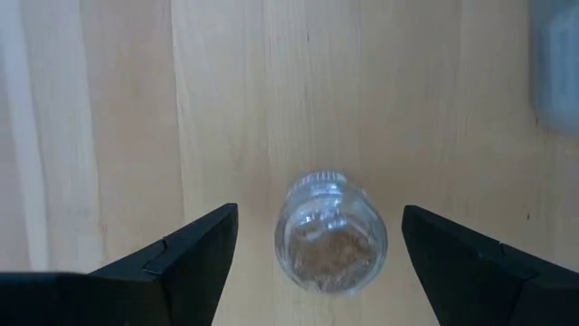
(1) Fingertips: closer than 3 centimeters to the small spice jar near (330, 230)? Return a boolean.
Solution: true
